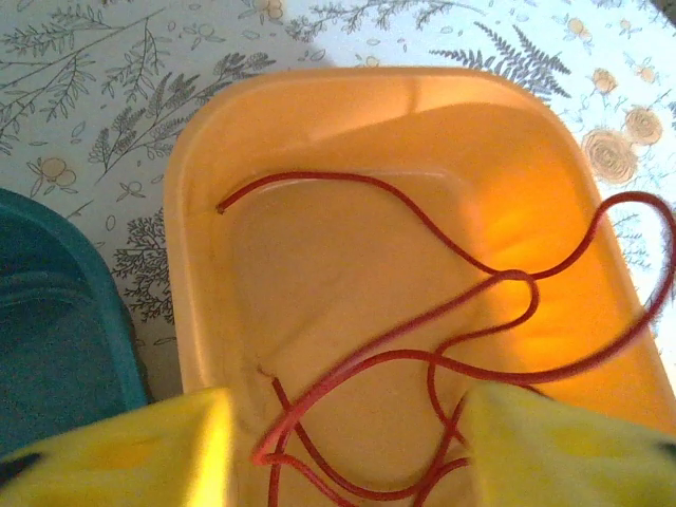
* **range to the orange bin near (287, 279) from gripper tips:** 10 centimetres
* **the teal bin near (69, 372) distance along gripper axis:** 6 centimetres
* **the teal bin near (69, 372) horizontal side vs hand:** left
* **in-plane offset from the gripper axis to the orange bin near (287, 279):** left by 3 centimetres / down by 2 centimetres
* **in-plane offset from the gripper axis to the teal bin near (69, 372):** left by 11 centimetres / down by 4 centimetres
